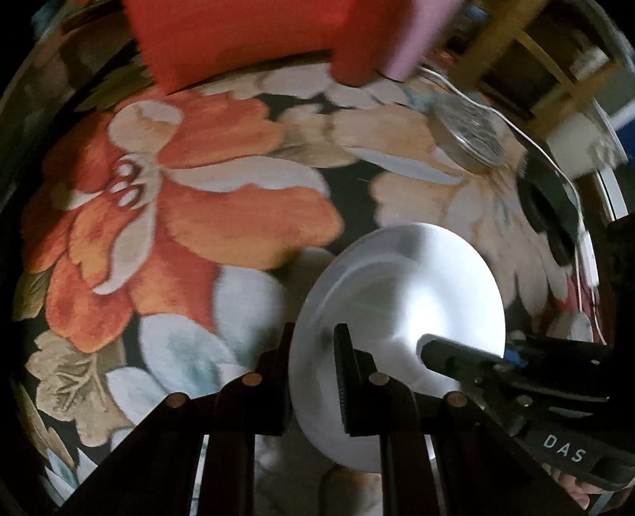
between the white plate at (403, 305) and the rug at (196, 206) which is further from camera the rug
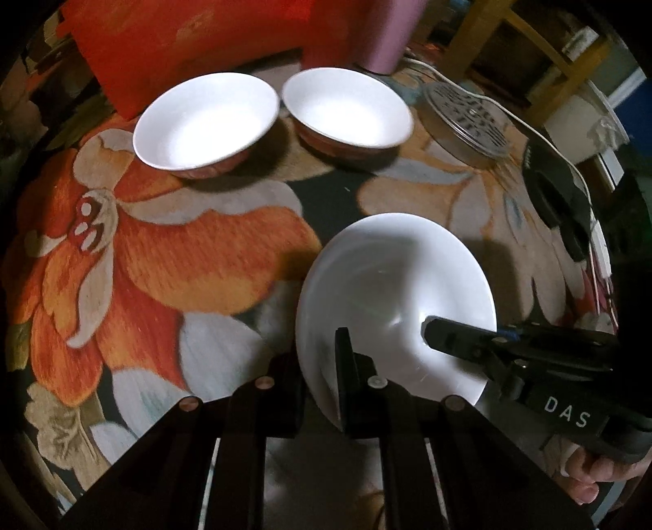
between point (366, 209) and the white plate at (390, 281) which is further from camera point (366, 209)
